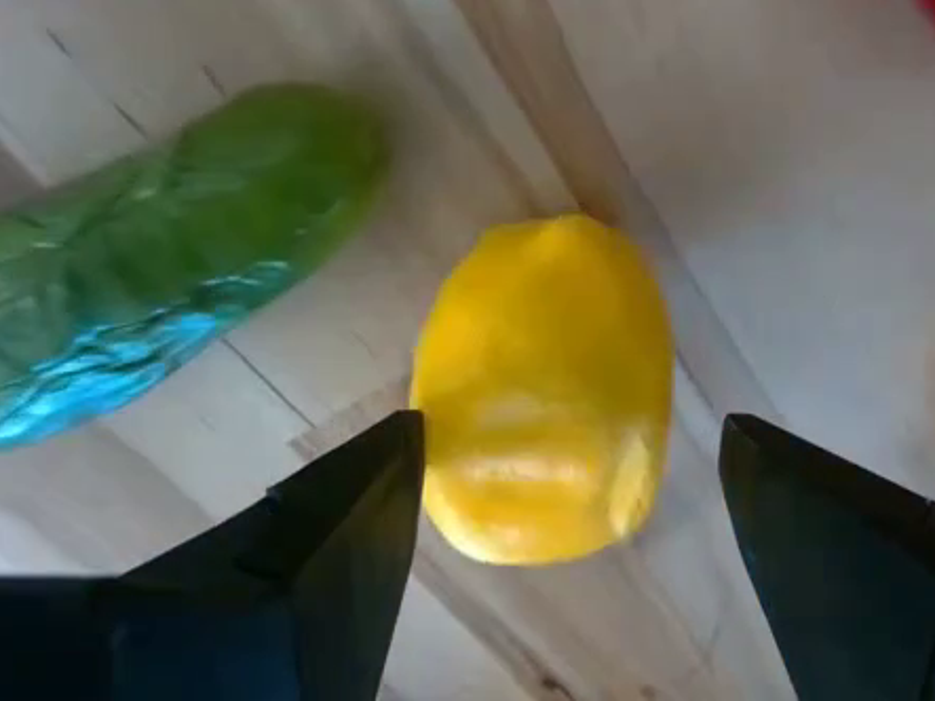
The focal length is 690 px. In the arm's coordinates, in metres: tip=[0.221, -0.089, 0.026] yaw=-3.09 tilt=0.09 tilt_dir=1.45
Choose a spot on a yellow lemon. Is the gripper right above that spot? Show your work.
Yellow lemon: pixel (545, 389)
Where the gripper would land: (586, 446)
Gap right in the image ≈ -0.006 m
Gap up in the image ≈ 0.011 m
Image right, in the arm's axes = (cos(yaw), sin(yaw)) = (cos(-3.09), sin(-3.09)) = (-0.999, -0.052)
Image up, in the arm's axes = (-sin(yaw), cos(yaw)) = (0.052, -0.999)
Move = gap right × image right + gap up × image up = -0.006 × (-0.999, -0.052) + 0.011 × (0.052, -0.999) = (0.007, -0.011) m
Target = tip + move = (0.221, -0.089) + (0.007, -0.011) = (0.228, -0.100) m
Distance to move = √(0.007² + (-0.011)²) = 0.013 m
Lined up (within 0.02 m)? 0.013 < 0.02, so yes
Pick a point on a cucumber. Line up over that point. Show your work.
Cucumber: pixel (87, 277)
Where the gripper would land: (586, 446)
Gap right in the image ≈ -0.078 m
Gap up in the image ≈ 0.026 m
Image right, in the arm's axes = (cos(yaw), sin(yaw)) = (cos(-3.09), sin(-3.09)) = (-0.999, -0.052)
Image up, in the arm's axes = (-sin(yaw), cos(yaw)) = (0.052, -0.999)
Move = gap right × image right + gap up × image up = -0.078 × (-0.999, -0.052) + 0.026 × (0.052, -0.999) = (0.079, -0.022) m
Target = tip + move = (0.221, -0.089) + (0.079, -0.022) = (0.300, -0.111) m
Distance to move = √(0.079² + (-0.022)²) = 0.082 m
Lined up before moving (within 0.02 m)? 0.082 ≥ 0.02, so no
